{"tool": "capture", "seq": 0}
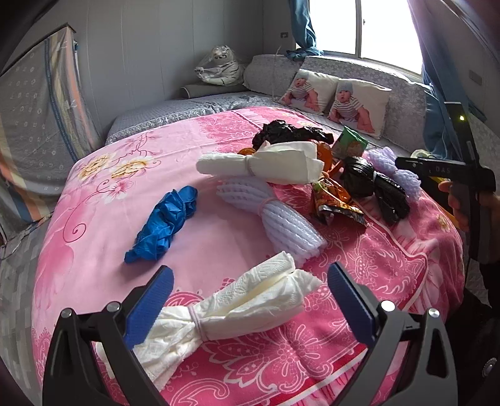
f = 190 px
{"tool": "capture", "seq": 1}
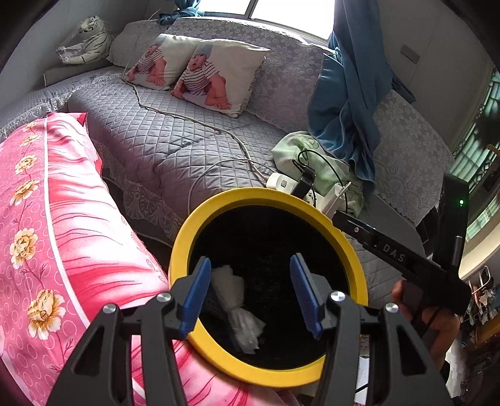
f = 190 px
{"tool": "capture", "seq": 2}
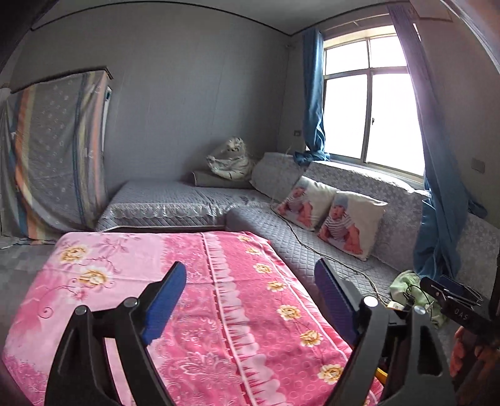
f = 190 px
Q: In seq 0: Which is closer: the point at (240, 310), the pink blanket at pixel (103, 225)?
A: point at (240, 310)
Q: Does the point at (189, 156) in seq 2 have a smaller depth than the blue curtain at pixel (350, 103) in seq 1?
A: no
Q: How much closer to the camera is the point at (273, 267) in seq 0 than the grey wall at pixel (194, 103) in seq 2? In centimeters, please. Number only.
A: 183.3
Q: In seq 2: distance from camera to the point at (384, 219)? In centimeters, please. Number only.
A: 99.5
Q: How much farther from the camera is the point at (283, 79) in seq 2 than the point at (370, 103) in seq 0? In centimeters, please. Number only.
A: 147.6
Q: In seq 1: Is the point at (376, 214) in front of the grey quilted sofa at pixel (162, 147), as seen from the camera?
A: no
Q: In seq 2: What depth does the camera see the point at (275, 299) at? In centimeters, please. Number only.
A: 40.0
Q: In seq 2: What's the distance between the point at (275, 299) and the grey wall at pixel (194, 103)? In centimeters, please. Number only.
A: 228.4
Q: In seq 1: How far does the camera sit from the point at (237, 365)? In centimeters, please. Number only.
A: 12.9
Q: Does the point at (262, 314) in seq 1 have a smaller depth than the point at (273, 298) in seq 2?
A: yes
